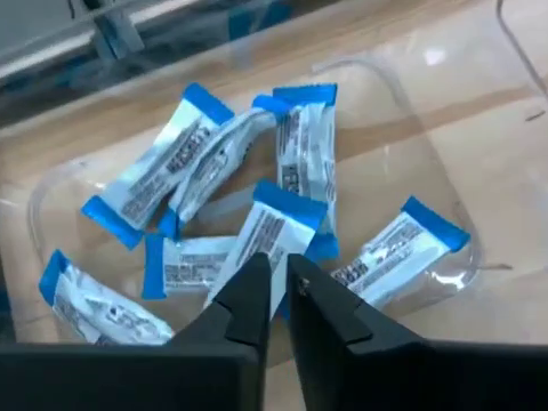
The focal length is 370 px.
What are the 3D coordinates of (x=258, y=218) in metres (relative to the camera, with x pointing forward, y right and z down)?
(0.171, -0.008, 0.006)

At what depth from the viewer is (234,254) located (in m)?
0.171

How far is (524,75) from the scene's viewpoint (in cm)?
21.6

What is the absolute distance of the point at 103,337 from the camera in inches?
6.94

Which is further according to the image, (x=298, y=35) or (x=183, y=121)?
(x=298, y=35)

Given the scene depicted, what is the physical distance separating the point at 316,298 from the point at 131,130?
7.09 inches

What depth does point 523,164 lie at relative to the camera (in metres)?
0.207

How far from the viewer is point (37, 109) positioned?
0.219 m

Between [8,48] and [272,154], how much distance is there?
0.640 ft

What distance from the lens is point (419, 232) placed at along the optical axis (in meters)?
0.184

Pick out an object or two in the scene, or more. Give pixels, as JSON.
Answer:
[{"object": "clear tray", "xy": [416, 148]}]

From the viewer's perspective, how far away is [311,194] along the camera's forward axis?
0.613ft

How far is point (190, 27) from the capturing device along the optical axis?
0.212 m

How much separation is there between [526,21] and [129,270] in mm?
267

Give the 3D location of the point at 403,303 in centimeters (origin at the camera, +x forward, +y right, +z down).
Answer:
(19.3, 6.6, 5.0)

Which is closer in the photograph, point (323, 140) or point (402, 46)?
point (323, 140)

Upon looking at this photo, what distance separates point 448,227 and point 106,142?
0.631 feet
